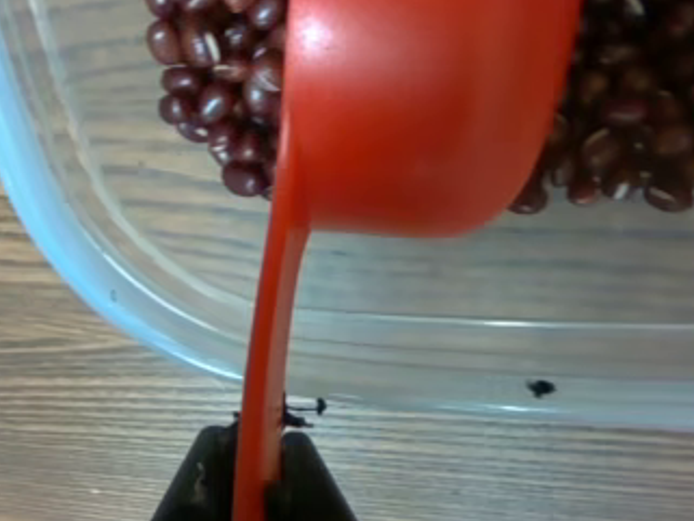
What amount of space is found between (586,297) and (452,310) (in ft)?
0.104

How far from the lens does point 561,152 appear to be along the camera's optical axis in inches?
4.74

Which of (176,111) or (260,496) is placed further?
(176,111)

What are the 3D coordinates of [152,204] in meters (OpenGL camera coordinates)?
(-0.051, 0.015, -0.178)

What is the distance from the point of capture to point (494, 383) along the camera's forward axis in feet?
0.635

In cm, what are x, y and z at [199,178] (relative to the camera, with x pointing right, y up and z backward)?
(-3.7, 2.1, -17.2)

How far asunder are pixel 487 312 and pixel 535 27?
0.104 metres

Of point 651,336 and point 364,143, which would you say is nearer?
point 364,143

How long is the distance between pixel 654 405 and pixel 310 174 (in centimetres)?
13.7

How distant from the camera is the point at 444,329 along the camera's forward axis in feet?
0.613

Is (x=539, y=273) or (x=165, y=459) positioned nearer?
(x=539, y=273)

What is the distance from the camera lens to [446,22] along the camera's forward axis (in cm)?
8.4

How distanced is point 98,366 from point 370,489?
0.092 metres

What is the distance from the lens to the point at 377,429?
0.685 ft

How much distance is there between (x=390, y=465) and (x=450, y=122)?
0.492 feet

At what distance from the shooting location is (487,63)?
8.7 cm

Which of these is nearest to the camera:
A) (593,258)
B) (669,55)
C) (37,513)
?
(669,55)

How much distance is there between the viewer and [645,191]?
0.120 meters

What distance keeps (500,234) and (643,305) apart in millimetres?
38

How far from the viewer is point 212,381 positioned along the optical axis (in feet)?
0.685

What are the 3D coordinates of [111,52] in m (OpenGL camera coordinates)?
(-0.055, 0.049, -0.157)

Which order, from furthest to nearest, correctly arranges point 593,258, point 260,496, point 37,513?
point 37,513 → point 593,258 → point 260,496

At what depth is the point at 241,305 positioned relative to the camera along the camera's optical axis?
19.1cm
